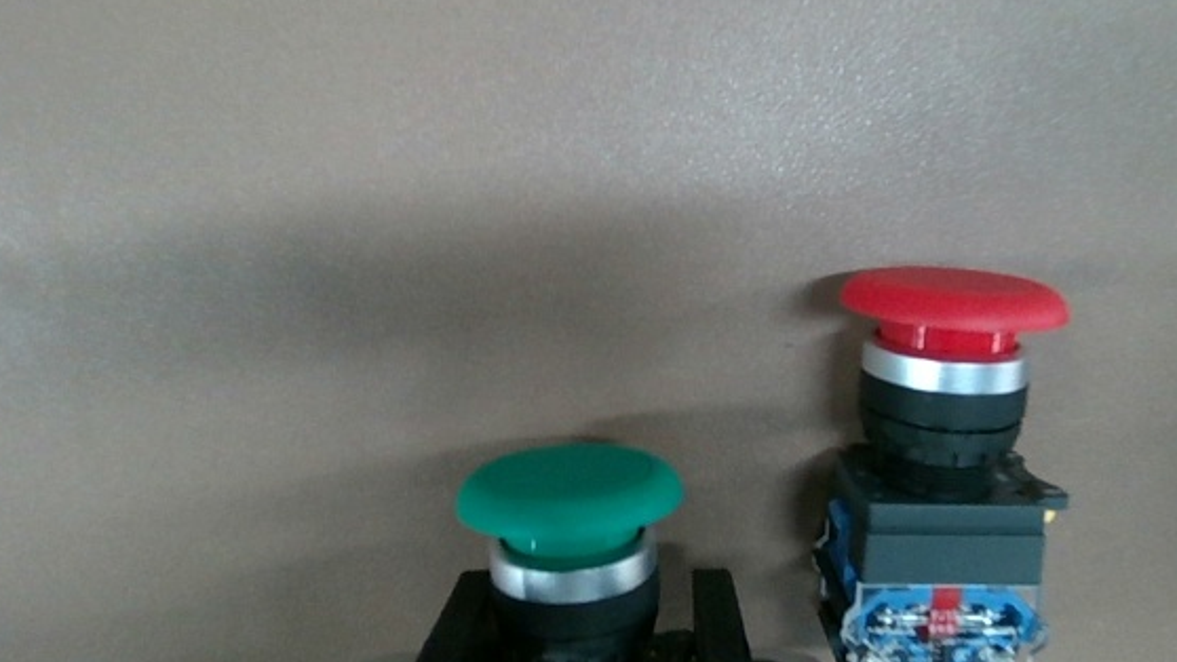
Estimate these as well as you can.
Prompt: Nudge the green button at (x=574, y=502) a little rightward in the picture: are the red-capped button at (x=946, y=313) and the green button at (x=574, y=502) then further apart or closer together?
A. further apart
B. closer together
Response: B

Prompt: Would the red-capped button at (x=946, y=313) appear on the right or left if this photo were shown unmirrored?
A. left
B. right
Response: B

